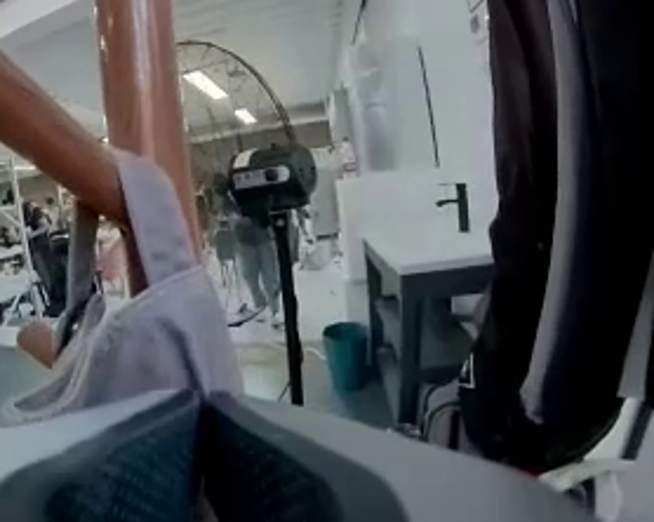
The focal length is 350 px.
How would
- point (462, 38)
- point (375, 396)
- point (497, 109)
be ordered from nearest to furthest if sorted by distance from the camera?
point (497, 109) → point (462, 38) → point (375, 396)

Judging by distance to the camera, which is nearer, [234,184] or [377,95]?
[234,184]

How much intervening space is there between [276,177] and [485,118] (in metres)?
0.815

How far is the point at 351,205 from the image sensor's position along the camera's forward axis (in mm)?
1758

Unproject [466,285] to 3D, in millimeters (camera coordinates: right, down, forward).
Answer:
(380, 69, 1003)

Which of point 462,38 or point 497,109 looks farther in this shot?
point 462,38

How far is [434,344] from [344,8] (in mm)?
3130

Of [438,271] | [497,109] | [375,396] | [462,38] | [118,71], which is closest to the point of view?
[118,71]

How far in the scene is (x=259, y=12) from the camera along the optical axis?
2.765 meters

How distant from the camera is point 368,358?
175.3cm

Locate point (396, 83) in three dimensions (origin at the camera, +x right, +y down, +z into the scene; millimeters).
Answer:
(391, -881, 1736)

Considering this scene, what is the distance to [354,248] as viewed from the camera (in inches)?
69.00

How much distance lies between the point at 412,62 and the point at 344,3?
5.867 feet

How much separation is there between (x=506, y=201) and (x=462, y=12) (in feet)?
3.137

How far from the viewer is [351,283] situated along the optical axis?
1.799 metres

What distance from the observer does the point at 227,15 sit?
2667 mm

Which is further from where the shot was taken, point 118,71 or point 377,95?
point 377,95

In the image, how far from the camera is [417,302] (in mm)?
1009

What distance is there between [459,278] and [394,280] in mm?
181

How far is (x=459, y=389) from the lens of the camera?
2.833 ft

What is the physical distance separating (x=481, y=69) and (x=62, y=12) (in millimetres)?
2319

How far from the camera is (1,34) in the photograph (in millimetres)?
1388

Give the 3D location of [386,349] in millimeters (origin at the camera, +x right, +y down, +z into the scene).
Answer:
(285, 408, 1720)
